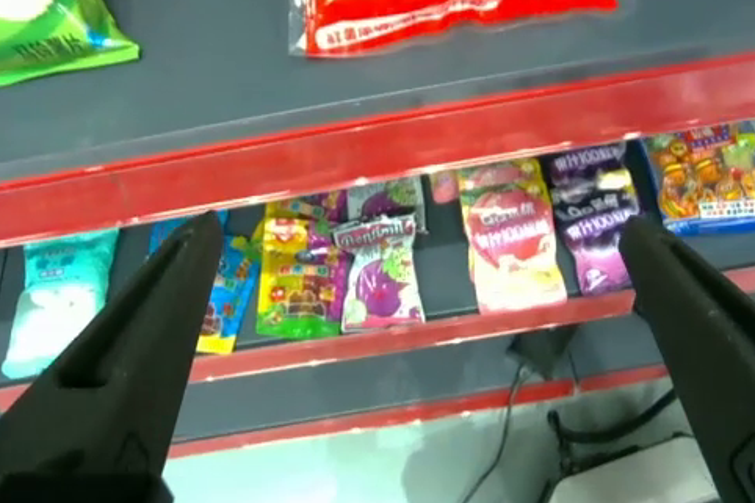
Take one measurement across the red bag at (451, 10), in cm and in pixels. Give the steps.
Real size ≈ 18.1 cm
Edge pixels: (298, 10), (613, 10)
Size in the image = 613 - 298 = 315 px
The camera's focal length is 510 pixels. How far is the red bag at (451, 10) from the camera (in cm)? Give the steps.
Distance = focal length * real size / size in the image = 510 * 18.1 / 315 = 29.3 cm
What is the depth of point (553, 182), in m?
0.71
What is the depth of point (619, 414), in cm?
107.7
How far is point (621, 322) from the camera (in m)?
1.04
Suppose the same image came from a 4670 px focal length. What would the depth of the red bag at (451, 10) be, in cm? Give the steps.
Distance = focal length * real size / size in the image = 4670 * 18.1 / 315 = 268.3 cm
